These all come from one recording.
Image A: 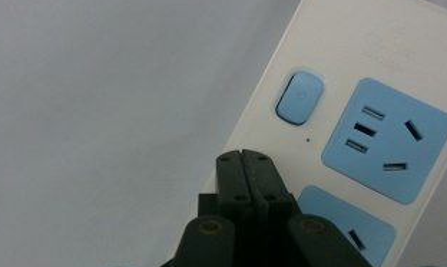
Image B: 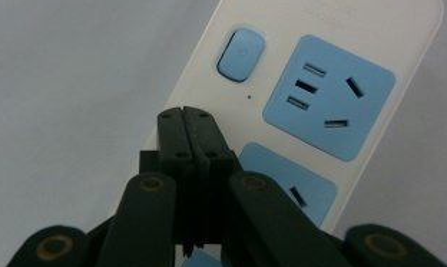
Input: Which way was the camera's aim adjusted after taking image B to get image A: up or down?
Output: up
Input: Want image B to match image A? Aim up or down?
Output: up
